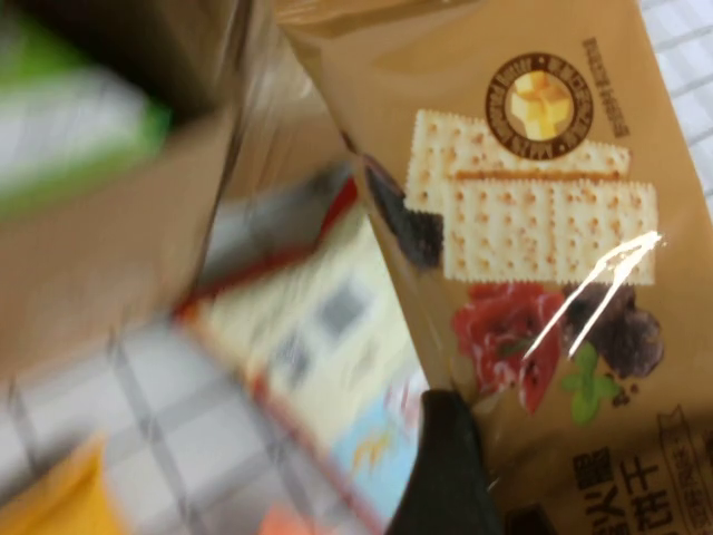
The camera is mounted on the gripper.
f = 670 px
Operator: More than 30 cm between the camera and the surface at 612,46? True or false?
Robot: False.
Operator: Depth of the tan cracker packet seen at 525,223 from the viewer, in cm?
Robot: 11.2
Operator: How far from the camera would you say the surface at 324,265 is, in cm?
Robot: 32.9
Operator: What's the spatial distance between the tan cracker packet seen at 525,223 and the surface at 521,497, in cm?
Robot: 4.4
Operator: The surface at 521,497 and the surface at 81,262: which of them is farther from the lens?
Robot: surface at 81,262
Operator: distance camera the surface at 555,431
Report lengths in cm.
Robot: 10.8
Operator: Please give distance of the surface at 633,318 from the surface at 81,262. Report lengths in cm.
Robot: 20.1
